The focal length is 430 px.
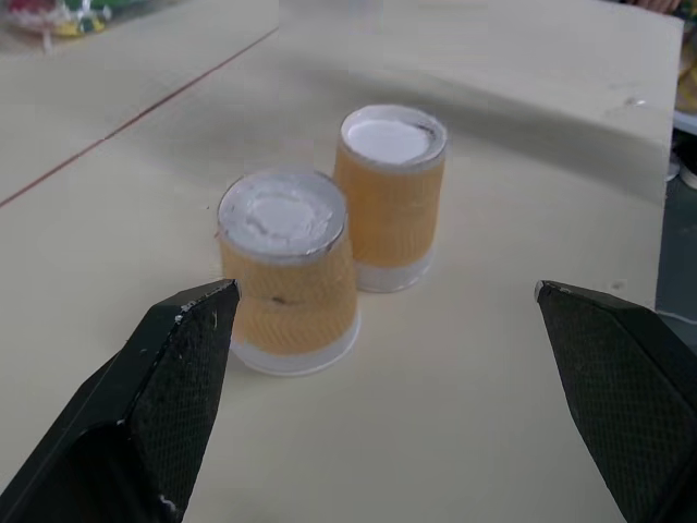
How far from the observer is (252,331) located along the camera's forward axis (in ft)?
0.633

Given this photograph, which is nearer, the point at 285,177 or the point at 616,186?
the point at 285,177

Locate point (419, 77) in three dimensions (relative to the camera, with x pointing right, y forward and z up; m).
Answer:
(0.069, 0.416, 0.180)

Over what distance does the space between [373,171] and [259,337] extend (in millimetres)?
92

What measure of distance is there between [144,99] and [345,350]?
288 mm

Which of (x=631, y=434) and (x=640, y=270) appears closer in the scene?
(x=631, y=434)

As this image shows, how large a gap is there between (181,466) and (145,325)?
0.079 feet

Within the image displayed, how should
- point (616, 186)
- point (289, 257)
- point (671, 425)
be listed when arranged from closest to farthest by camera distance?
point (671, 425) → point (289, 257) → point (616, 186)

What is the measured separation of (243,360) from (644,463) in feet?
0.593

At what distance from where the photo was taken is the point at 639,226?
1.036 feet

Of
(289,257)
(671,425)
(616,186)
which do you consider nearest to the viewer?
(671,425)

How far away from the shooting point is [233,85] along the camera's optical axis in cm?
38.7

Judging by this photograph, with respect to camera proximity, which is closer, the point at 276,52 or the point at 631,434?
the point at 631,434

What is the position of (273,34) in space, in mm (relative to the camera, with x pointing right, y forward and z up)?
(-79, 454, 244)

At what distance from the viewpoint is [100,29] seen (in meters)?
0.414

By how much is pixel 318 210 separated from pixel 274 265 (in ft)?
0.098

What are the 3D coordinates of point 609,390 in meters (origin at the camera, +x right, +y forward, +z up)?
(0.046, 0.075, -0.022)

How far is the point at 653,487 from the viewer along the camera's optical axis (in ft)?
0.208

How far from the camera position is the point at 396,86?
1.325 ft

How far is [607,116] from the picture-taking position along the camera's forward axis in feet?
1.353

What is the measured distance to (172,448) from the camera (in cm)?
6.7

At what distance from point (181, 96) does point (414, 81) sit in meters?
0.214

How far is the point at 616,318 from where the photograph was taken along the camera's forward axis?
7.4 cm
